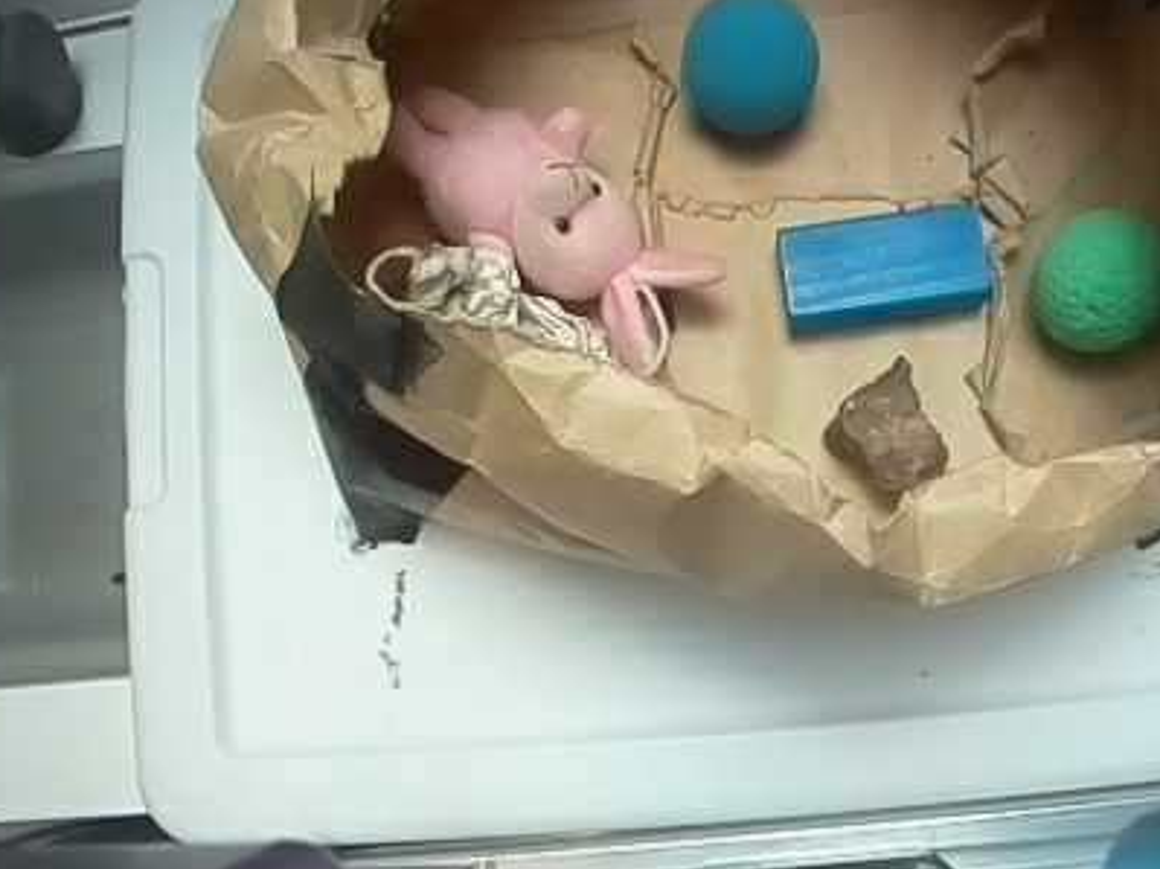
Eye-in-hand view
To set a cup at the far left of the pair in the image, next to which object should it go, the pink bunny located at x=545, y=207 or the blue block located at x=885, y=265?
Answer: The pink bunny.
Would turning the camera right swing it toward or away from the blue block located at x=885, y=265?
Answer: Toward.
In a camera coordinate system whose z axis points into the scene, would the brown paper nest located at x=693, y=481 sit at a higher z than the blue block located at x=885, y=265?
Answer: No.
Which side of the green ball located at x=1106, y=277 is the brown rock located at x=891, y=425 not on, right or left?
Answer: Right.
Does `assert z(the brown paper nest located at x=693, y=481) <= z(the white lid located at x=783, y=684)` pass, with z the distance along the camera's optical axis?
Answer: Yes.
